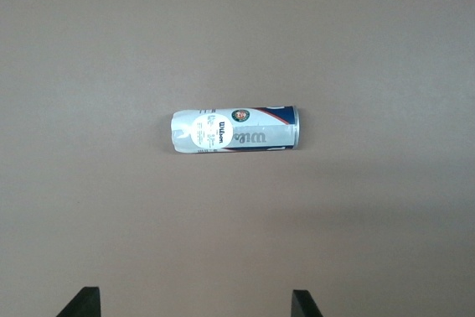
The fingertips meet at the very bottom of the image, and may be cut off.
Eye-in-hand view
**To aim at the can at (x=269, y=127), where should the TCP go, across and up or down?
(A) left 9.5 centimetres / up 12.4 centimetres
(B) right 9.5 centimetres / down 12.4 centimetres
(C) right 9.5 centimetres / up 12.4 centimetres
(D) left 9.5 centimetres / down 12.4 centimetres**
C

**if the hand moves 20 centimetres straight ahead, does it still fall short of the can
(A) No
(B) Yes**
B

